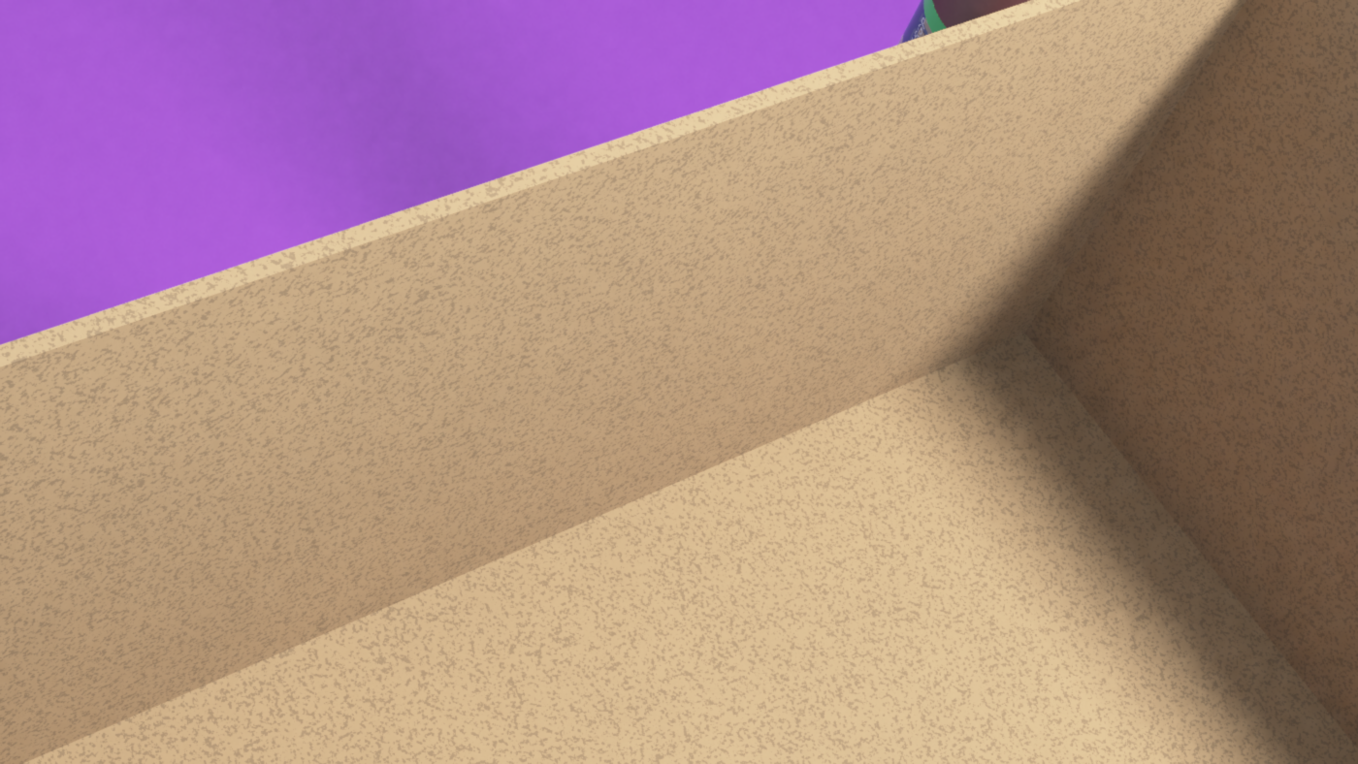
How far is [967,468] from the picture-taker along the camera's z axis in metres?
0.949

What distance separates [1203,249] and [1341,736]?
0.590 ft

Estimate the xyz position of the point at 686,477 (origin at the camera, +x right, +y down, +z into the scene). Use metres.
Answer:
(0.003, 0.033, 0.908)

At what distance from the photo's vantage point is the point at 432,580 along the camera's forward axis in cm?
84.7

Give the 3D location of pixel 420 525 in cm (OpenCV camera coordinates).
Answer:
(-7.9, 4.4, 80.5)

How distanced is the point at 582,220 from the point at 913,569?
0.261m

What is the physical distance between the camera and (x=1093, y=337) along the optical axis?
96.8cm

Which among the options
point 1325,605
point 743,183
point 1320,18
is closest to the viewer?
point 743,183

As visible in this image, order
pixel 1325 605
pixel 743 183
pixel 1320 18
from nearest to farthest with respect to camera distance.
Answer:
pixel 743 183
pixel 1320 18
pixel 1325 605

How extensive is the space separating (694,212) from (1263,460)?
0.911ft

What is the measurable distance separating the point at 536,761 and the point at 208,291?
25.7 centimetres

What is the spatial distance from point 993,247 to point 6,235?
1.122 metres

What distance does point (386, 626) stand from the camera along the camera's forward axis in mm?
838

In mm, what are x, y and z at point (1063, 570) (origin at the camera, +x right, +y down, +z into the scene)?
(137, 67, 935)

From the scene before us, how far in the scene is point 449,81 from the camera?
81.68 inches

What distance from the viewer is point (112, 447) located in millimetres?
652

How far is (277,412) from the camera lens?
2.262 ft

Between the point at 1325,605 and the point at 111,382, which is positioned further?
the point at 1325,605

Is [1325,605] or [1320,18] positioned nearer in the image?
[1320,18]

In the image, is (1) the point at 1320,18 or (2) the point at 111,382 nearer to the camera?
(2) the point at 111,382

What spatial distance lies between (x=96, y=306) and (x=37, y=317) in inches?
1.68

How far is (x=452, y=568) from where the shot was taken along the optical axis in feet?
2.785

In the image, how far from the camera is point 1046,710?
2.941ft
